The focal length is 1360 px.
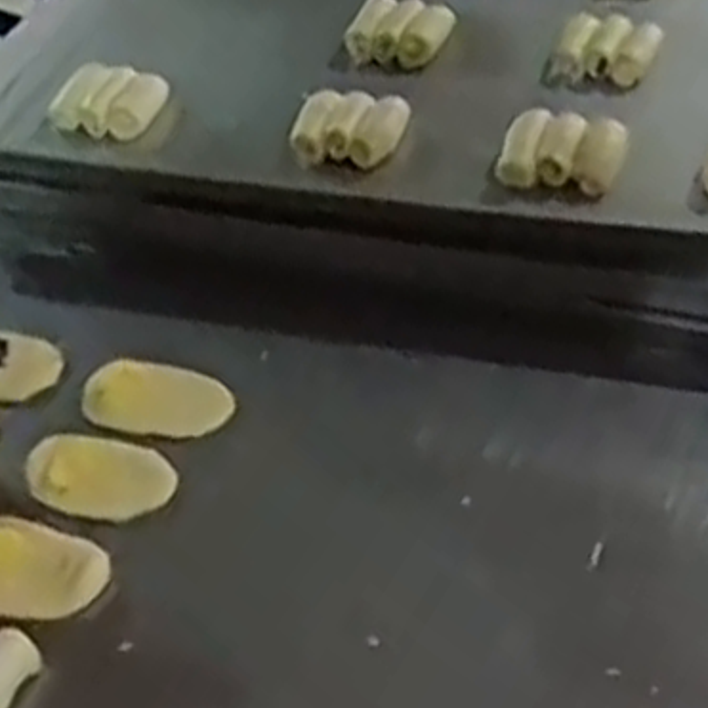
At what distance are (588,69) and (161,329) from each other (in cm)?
36.1

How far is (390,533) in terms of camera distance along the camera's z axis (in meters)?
0.763

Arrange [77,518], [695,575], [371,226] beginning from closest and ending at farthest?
[695,575] < [77,518] < [371,226]

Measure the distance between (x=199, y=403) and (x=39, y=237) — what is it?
0.262 metres

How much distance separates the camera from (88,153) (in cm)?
101.5

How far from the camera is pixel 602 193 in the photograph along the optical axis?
0.896 meters

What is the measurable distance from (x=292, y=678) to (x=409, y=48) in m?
0.514

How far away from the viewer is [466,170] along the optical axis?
992mm

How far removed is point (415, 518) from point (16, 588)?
8.59 inches

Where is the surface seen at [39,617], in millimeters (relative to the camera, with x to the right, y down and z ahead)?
(-166, 139, 751)

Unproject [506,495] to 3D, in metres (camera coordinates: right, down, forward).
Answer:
(0.086, 0.079, 0.766)

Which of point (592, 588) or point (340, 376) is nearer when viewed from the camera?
point (592, 588)

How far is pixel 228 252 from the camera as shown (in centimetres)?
95.4

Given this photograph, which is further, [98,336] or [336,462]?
[98,336]

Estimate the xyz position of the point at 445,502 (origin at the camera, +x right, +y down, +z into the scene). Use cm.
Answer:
(5.2, 8.4, 77.0)

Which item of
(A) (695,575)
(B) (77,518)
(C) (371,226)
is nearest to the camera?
(A) (695,575)

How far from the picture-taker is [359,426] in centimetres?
81.9

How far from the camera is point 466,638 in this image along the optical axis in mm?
711

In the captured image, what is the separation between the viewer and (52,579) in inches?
30.06

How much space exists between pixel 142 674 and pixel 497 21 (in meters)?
0.702

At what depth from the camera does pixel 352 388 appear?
838mm

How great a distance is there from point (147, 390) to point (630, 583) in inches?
12.54
